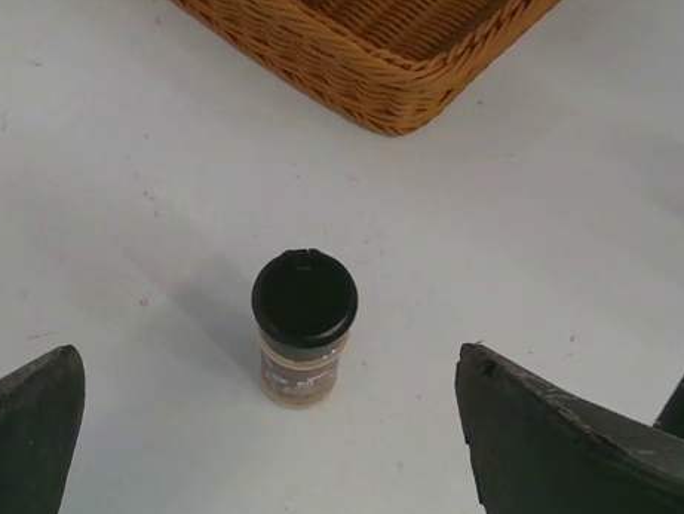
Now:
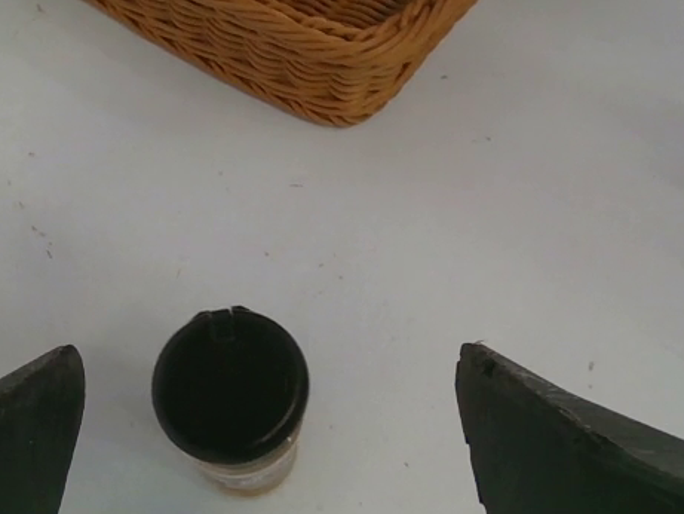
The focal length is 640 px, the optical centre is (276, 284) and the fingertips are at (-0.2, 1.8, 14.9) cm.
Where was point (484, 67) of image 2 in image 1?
[514, 97]
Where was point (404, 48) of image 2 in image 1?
[448, 78]
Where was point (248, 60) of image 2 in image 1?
[323, 76]
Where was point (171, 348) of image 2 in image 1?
[266, 269]
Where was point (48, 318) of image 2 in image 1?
[150, 262]
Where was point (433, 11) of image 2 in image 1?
[474, 51]
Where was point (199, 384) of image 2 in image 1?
[283, 294]
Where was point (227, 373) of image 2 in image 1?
[303, 289]
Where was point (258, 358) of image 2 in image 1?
[325, 282]
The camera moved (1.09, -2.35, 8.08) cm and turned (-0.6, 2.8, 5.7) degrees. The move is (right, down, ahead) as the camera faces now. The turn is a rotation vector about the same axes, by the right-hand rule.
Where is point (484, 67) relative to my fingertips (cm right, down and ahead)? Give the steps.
Same point in image 1: (514, 97)
Lens distortion: small
Without the rotation = (514, 97) rotated by (0.6, -2.8, -5.7) degrees = (460, 72)
Parallax in x = 460 - 484 = -24 px
Pixels from centre = 460 - 276 = 184 px
Depth = (focal length × move right - pixels from centre × move ahead) / parallax = (640 × 1.09 - 184 × 8.08) / (-24) = (697.6 - 1486.72) / (-24) = -789.12 / (-24) = 32.9 cm
Right of the camera = (x - centre x) × depth / focal length = (484 - 276) × 32.9 / 640 = 10.7 cm
Down from the camera = (y - centre y) × depth / focal length = (67 - 284) × 32.9 / 640 = -11.2 cm
Offset = (right, down, depth) - fingertips = (10.7, -11.2, 32.9) - (-0.2, 1.8, 14.9) = (10.9, -13.0, 18.0) cm
Between the fingers? no
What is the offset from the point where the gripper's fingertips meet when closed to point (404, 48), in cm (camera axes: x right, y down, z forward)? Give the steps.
Same point in image 1: (448, 78)
Lens distortion: small
Without the rotation = (448, 78) rotated by (0.6, -2.8, -5.7) degrees = (394, 58)
Parallax in x = 394 - 404 = -10 px
Pixels from centre = 394 - 276 = 118 px
Depth = (focal length × move right - pixels from centre × move ahead) / parallax = (640 × 1.09 - 118 × 8.08) / (-10) = (697.6 - 953.44) / (-10) = -255.84 / (-10) = 25.6 cm
Right of the camera = (x - centre x) × depth / focal length = (404 - 276) × 25.6 / 640 = 5.1 cm
Down from the camera = (y - centre y) × depth / focal length = (48 - 284) × 25.6 / 640 = -9.4 cm
Offset = (right, down, depth) - fingertips = (5.1, -9.4, 25.6) - (-0.2, 1.8, 14.9) = (5.3, -11.2, 10.7) cm
Between the fingers? no
